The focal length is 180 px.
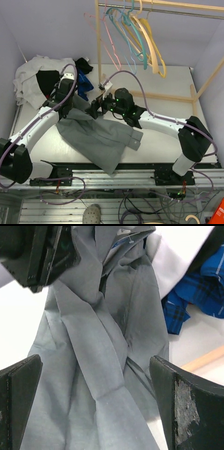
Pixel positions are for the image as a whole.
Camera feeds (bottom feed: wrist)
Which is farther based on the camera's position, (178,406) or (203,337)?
(203,337)

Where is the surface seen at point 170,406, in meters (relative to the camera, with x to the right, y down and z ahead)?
(0.033, 0.039, 0.107)

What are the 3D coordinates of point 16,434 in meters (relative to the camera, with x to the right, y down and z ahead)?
(-0.056, 0.057, 0.104)

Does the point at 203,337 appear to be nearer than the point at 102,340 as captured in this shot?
No

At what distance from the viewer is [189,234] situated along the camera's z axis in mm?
312

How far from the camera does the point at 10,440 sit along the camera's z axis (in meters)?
0.097

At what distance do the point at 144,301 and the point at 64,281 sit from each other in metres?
0.145

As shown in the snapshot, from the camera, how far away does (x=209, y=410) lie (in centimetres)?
6.9

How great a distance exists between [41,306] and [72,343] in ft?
0.696

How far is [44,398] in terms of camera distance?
0.284 meters

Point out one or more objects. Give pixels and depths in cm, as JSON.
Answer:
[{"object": "wooden base bar", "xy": [215, 354], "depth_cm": 31.5}]

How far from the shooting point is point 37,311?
0.438m

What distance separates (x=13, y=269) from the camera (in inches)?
6.42

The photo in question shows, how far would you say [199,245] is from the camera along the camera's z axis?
30.9 centimetres

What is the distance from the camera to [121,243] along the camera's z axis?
1.046ft

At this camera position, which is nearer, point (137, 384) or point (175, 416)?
point (175, 416)

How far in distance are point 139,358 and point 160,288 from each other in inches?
5.27

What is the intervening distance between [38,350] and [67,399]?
10.6cm
